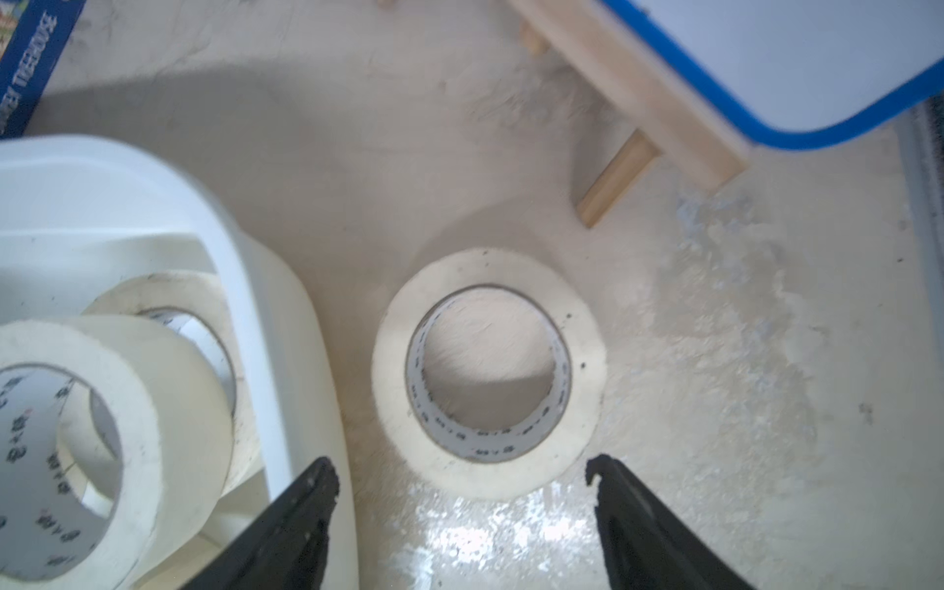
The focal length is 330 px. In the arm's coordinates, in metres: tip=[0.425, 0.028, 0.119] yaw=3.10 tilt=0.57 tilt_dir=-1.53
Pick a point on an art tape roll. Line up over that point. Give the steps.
Art tape roll: at (480, 463)
Spot straight below the gripper: (477, 403)
Gap right in the picture ≈ 0.002 m
Gap up in the picture ≈ -0.020 m
Picture right, in the arm's axes = (cos(yaw), sin(yaw)) = (cos(3.10), sin(3.10)) = (-0.999, 0.042)
Picture up, in the arm's axes = (-sin(yaw), cos(yaw)) = (-0.042, -0.999)
Move = gap right × picture right + gap up × picture up = 0.002 × (-0.999, 0.042) + (-0.020) × (-0.042, -0.999) = (-0.001, 0.020) m
Goal = tip + move = (0.425, 0.028) + (-0.001, 0.020) = (0.424, 0.048) m
Length of the move = √((-0.001)² + 0.020²) = 0.02002 m
Lined up before moving (within 0.02 m)? 0.02002 ≥ 0.02, so no
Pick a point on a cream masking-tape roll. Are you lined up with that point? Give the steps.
Cream masking-tape roll: at (178, 296)
Spot straight below the gripper: (477, 403)
Gap right in the picture ≈ -0.154 m
Gap up in the picture ≈ 0.055 m
Picture right, in the arm's axes = (cos(yaw), sin(yaw)) = (cos(3.10), sin(3.10)) = (-0.999, 0.042)
Picture up, in the arm's axes = (-sin(yaw), cos(yaw)) = (-0.042, -0.999)
Move = gap right × picture right + gap up × picture up = -0.154 × (-0.999, 0.042) + 0.055 × (-0.042, -0.999) = (0.152, -0.061) m
Goal = tip + move = (0.425, 0.028) + (0.152, -0.061) = (0.577, -0.033) m
Length of the move = √(0.152² + (-0.061)²) = 0.164 m
Lined up (within 0.02 m)? 0.164 ≥ 0.02, so no
